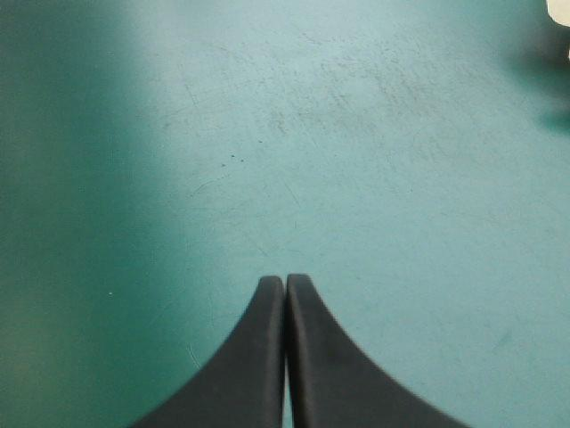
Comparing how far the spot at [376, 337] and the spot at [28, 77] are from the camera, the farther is the spot at [28, 77].
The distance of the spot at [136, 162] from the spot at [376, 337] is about 0.24 metres.
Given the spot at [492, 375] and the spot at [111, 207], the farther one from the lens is the spot at [111, 207].
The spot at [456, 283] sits 0.29 metres from the camera.
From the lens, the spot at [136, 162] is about 0.38 metres away.
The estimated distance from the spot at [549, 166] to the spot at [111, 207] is 0.35 metres.
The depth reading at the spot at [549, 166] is 0.37 metres.
